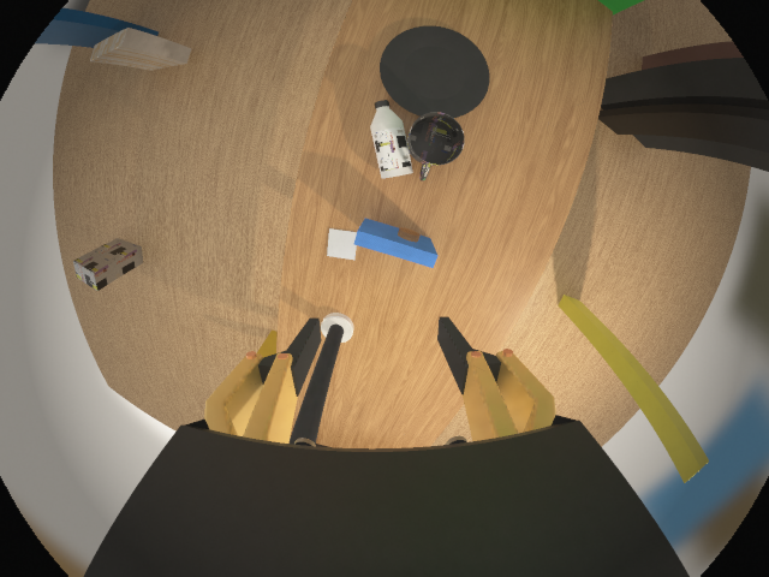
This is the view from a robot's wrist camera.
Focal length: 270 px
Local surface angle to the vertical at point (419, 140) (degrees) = 90 deg
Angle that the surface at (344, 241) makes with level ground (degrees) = 0 deg
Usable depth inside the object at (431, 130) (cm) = 11.0 centimetres
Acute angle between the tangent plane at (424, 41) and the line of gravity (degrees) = 73 deg
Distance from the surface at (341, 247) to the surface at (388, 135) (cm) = 28.0 centimetres
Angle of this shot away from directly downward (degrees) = 26 deg
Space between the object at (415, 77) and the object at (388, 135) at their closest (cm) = 1.4 centimetres
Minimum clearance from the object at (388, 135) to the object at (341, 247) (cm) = 14.0 centimetres
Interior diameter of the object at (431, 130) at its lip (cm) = 9.6 centimetres
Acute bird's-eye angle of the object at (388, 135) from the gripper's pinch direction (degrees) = 78 deg
